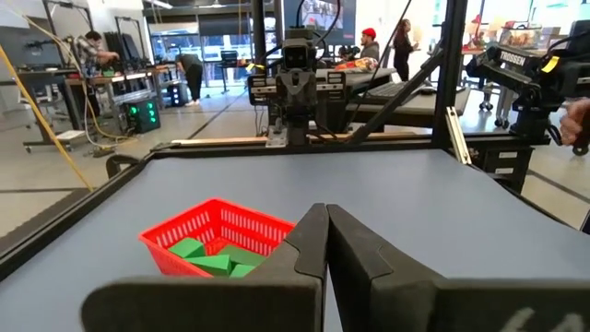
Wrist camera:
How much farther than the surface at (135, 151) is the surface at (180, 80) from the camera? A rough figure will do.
1.3 metres

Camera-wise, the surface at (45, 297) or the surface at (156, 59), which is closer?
The surface at (45, 297)

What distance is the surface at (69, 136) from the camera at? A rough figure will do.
3.7 metres

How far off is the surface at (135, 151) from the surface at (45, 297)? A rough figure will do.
3.4 metres

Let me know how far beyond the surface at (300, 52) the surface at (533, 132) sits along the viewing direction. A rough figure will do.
0.2 metres

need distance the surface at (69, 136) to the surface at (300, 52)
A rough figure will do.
4.2 metres

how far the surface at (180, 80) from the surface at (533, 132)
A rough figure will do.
4.8 metres

